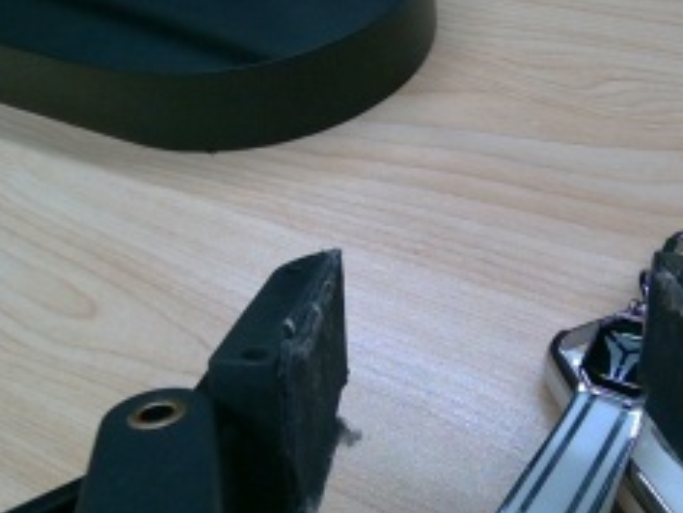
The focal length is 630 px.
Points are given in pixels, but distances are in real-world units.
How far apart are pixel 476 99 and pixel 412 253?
0.246ft

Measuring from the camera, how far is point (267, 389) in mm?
72

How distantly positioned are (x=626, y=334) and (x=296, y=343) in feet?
0.26

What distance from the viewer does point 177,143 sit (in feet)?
0.73

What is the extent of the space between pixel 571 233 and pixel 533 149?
0.127ft

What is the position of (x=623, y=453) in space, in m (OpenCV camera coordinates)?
(0.053, 0.037, 0.111)

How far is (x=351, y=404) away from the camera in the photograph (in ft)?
0.50

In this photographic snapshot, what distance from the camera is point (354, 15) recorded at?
0.872 ft

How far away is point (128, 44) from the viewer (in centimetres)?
27.2

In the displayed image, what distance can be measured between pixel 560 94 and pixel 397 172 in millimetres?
70

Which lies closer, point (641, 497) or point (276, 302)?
point (276, 302)

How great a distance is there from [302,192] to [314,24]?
0.315 feet

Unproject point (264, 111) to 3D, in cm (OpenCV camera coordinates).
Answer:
(-2.4, -4.6, 21.1)

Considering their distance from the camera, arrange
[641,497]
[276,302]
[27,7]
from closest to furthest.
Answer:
[276,302]
[641,497]
[27,7]

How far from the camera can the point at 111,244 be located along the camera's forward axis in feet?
0.66

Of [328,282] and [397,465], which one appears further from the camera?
[397,465]

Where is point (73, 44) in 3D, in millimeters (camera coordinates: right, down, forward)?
(-106, -85, 277)

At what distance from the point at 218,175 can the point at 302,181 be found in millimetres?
28

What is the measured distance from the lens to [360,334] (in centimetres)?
16.6

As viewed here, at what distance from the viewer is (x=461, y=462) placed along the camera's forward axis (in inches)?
5.45

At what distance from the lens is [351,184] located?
203mm

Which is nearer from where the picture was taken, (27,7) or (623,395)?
(623,395)

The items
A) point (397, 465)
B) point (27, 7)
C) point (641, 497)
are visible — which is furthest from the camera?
point (27, 7)
